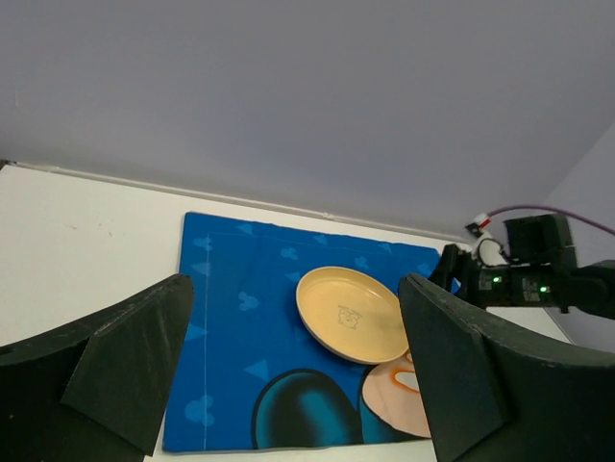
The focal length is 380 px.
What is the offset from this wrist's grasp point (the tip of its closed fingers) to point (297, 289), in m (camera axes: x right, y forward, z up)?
(-0.014, 0.441, -0.066)

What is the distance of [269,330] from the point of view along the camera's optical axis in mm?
542

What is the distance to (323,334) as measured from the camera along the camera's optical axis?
22.11 inches

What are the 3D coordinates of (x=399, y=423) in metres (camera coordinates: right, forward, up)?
(0.119, 0.498, -0.249)

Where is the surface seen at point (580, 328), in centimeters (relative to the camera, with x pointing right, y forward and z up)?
(60.4, 83.0, -20.5)

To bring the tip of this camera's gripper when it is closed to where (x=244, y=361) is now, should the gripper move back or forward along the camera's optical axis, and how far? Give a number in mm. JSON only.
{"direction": "forward", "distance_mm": 341}

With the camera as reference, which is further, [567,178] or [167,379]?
[567,178]

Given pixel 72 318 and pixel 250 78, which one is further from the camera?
pixel 250 78

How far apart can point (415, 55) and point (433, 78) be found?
6.1cm

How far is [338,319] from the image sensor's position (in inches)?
23.62

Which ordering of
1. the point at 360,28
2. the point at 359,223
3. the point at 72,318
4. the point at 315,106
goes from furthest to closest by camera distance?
the point at 359,223, the point at 315,106, the point at 360,28, the point at 72,318

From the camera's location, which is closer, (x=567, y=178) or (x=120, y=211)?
(x=120, y=211)

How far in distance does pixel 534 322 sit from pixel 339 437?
570 mm

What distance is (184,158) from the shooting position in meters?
0.71

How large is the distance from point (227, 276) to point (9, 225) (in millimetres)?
313

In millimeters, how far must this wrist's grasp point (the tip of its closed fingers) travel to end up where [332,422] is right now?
386

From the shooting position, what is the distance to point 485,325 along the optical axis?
88 millimetres

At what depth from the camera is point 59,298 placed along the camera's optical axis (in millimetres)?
469

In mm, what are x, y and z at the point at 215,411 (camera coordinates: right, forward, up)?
(-108, 427, -200)

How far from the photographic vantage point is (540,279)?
0.47m

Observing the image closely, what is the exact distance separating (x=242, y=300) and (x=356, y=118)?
403 millimetres

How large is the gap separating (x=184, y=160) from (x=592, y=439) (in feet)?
2.40

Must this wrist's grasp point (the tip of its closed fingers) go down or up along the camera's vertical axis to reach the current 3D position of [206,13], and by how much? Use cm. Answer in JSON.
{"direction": "up", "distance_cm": 35.0}

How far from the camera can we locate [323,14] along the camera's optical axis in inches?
23.19

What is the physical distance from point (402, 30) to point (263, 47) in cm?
23.5

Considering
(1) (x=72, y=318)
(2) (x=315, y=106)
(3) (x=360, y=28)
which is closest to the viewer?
(1) (x=72, y=318)

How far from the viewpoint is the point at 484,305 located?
0.53 m
